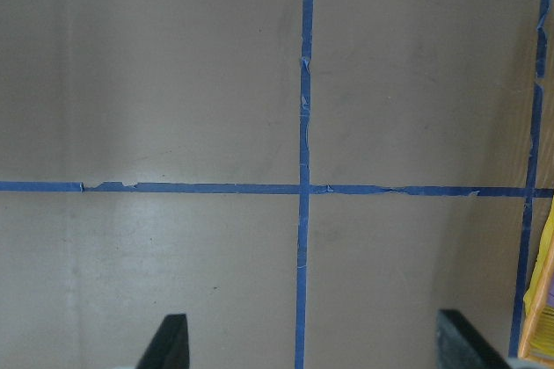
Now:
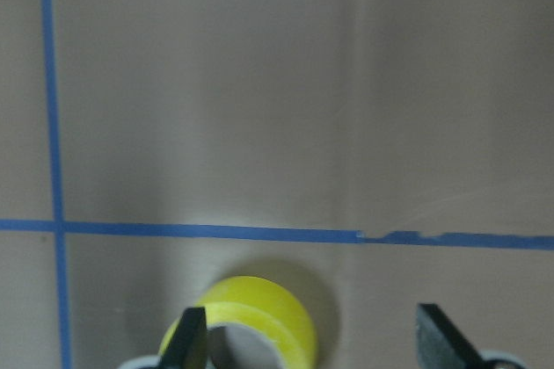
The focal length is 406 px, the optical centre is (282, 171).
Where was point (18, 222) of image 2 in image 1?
out of view
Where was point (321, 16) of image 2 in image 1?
[43, 37]
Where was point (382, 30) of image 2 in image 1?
[86, 50]
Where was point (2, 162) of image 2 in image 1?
out of view
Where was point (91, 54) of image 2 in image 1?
out of view
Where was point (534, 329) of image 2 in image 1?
[193, 256]
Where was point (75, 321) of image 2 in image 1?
out of view
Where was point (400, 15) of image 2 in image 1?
[97, 41]
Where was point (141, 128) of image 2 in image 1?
out of view
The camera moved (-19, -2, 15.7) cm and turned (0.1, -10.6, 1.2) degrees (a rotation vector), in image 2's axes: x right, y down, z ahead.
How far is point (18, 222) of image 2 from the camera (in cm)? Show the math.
Same point in image 1: out of view, so can't triangulate
Depth ~ 35.3 cm
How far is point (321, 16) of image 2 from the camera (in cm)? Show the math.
Same point in image 1: (43, 37)
Lens distortion: small
Without the rotation = (43, 37) rotated by (-0.1, 10.6, -1.2) degrees = (133, 53)
Shift in x = 133 - 321 = -188 px
Pixels from centre = 133 - 282 = -149 px
Depth = (focal length * move right - pixels from centre * move ahead) / shift = (406 * (-19) - (-149) * 15.7) / (-188) = (-7714 - (-2339.3)) / (-188) = -5374.7 / (-188) = 28.6 cm
